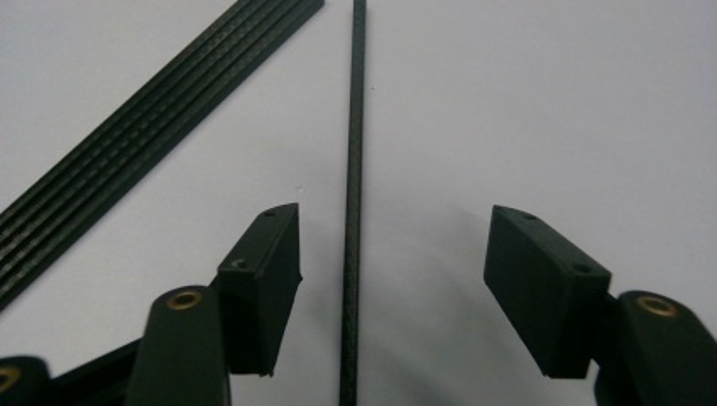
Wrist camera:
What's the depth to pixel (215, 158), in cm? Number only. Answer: 13.9
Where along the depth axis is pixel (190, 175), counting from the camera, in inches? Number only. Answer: 5.3
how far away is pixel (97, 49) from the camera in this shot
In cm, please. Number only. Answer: 16.3
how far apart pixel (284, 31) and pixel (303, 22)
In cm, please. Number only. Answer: 1.1
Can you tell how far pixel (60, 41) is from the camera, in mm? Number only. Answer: 165
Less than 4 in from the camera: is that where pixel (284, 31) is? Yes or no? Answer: no
